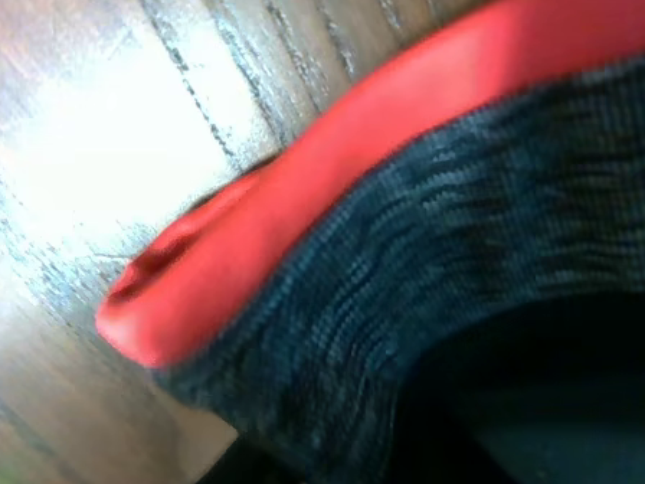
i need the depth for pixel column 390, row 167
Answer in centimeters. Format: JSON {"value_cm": 7.2}
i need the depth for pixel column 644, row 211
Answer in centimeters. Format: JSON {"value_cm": 7.2}
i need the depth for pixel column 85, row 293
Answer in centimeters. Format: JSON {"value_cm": 8.9}
